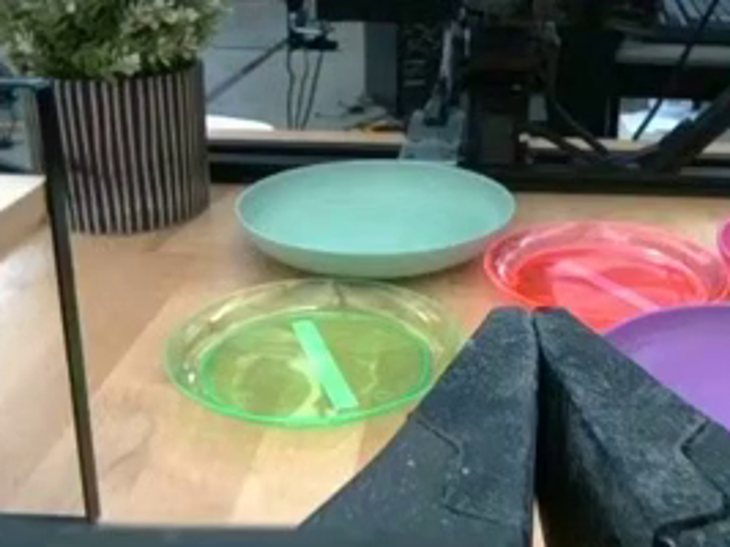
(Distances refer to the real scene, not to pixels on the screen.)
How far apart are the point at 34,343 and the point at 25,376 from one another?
0.037 meters

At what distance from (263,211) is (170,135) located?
0.089m

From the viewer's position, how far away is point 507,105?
73.9 cm

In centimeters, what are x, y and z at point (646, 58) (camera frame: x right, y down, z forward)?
(33.7, -25.6, 101.7)

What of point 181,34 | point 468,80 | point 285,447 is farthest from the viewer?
point 468,80

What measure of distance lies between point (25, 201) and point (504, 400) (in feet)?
0.884

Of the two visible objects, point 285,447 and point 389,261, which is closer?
point 285,447

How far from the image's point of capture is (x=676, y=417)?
75mm

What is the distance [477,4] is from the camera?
55.3cm

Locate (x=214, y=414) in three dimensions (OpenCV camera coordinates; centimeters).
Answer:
(-7.4, 6.9, 45.8)

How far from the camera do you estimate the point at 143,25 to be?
24.62 inches

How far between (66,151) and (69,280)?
0.351 meters

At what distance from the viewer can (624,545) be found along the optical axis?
0.066 meters

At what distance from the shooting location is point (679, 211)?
705 millimetres

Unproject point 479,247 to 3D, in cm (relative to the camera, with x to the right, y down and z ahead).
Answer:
(7.9, -1.8, 60.0)

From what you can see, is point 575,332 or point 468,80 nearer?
point 575,332

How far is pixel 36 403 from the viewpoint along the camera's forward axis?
0.471m

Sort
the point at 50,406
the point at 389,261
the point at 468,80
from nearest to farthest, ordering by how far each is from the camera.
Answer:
1. the point at 50,406
2. the point at 389,261
3. the point at 468,80

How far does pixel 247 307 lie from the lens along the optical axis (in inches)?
22.14

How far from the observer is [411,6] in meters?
1.088

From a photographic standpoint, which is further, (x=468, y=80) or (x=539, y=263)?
(x=468, y=80)

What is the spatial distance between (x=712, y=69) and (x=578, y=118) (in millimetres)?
168

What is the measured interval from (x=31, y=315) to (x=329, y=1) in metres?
0.700
